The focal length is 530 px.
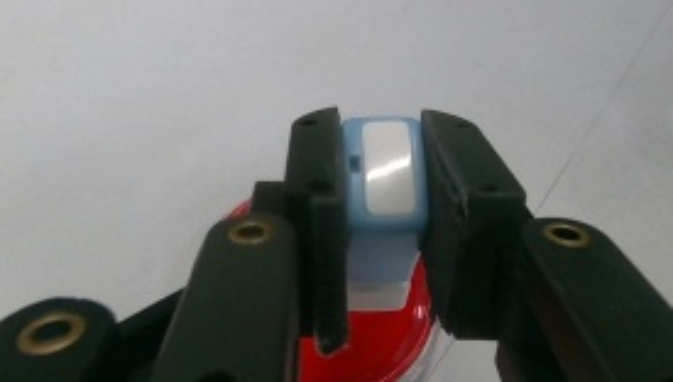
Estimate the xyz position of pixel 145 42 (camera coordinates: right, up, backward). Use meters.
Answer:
(-0.083, 0.064, -0.234)

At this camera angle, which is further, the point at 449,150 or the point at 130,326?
the point at 449,150

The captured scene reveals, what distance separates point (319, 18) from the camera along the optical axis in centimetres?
26.0

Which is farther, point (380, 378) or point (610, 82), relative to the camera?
point (610, 82)

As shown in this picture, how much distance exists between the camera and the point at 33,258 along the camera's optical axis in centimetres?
17.2

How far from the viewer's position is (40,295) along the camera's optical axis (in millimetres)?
166

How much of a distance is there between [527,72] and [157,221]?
0.185 metres

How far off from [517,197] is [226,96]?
6.47 inches

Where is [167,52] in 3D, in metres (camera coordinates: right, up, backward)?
(-0.073, 0.060, -0.233)

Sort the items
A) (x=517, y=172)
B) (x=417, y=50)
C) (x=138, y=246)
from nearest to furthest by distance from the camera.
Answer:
(x=138, y=246) < (x=517, y=172) < (x=417, y=50)

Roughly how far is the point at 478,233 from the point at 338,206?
0.022 meters

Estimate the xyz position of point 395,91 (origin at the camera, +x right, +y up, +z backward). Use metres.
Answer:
(0.026, 0.044, -0.239)

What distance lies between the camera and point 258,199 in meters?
0.093

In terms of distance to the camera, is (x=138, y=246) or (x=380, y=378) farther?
(x=138, y=246)

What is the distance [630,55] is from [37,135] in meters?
0.282

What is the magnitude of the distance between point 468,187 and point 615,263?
2.4cm

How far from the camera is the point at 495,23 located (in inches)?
10.95

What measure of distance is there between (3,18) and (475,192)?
0.233 meters

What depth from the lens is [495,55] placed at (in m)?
0.263

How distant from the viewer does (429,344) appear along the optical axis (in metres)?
0.174

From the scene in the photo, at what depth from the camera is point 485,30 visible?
273 millimetres

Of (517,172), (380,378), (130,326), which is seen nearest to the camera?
(130,326)

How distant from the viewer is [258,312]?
0.063 meters
